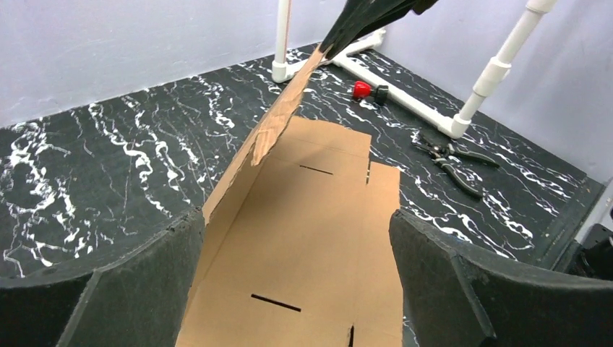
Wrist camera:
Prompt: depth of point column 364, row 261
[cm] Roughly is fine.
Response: 43

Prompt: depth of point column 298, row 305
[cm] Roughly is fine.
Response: 37

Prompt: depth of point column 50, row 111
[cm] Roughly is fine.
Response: 56

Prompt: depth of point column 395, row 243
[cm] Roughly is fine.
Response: 14

